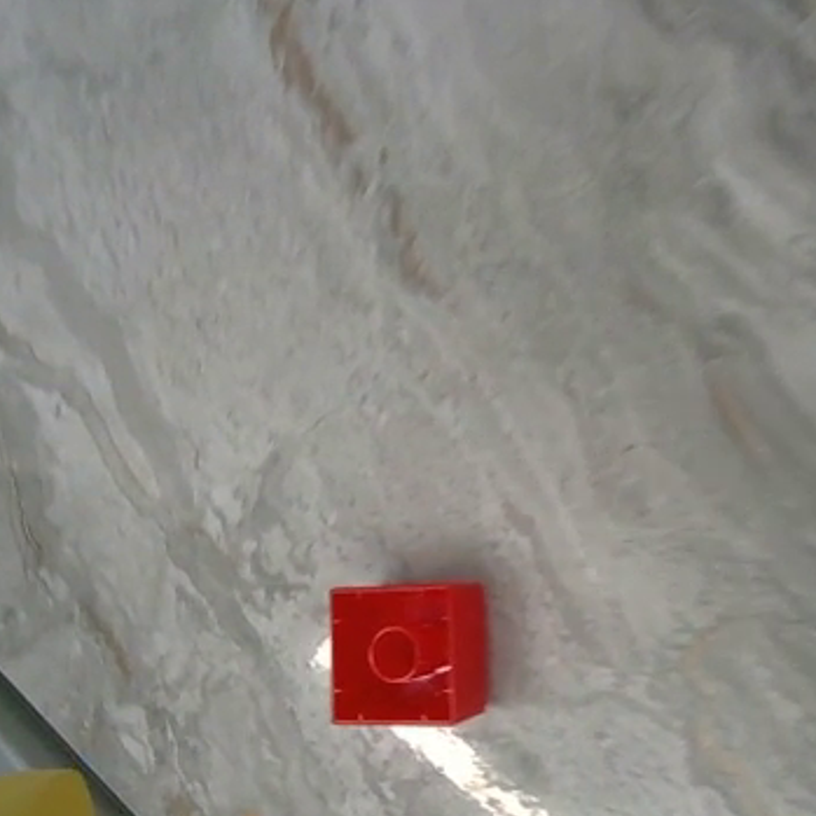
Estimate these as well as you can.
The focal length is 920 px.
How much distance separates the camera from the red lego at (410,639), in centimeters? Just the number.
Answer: 21.2
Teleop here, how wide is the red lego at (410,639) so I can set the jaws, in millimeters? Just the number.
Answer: 36
